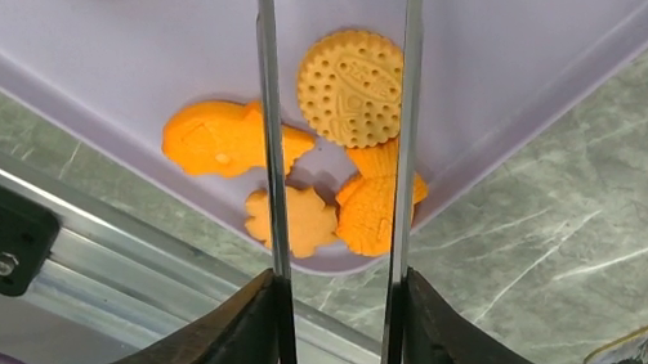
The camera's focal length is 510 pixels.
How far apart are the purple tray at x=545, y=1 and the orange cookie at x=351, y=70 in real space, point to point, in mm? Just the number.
76
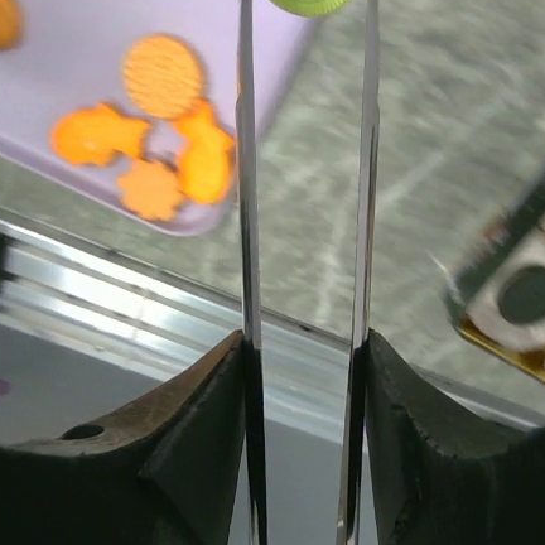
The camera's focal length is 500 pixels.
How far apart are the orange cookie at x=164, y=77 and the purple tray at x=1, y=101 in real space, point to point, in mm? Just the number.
112
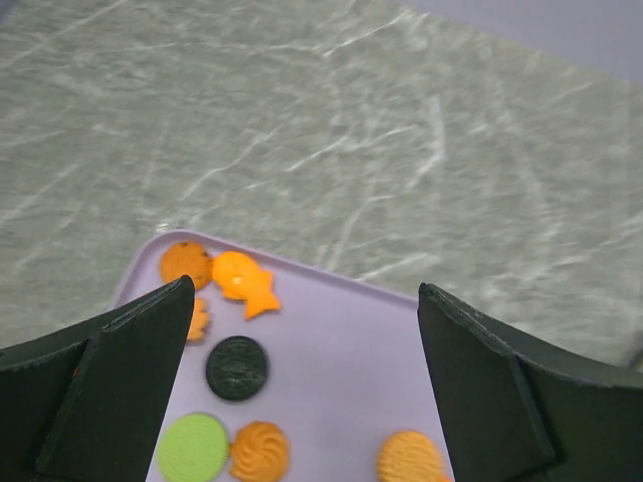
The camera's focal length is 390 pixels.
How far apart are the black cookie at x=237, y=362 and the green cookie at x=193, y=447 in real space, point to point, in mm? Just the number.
60
